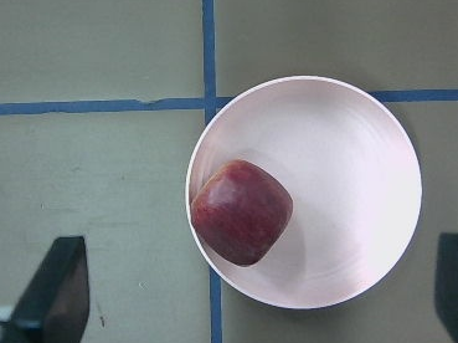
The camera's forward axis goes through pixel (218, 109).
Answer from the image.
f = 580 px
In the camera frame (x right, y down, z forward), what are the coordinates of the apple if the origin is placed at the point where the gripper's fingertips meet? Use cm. 0.4, 3.8, 27.3
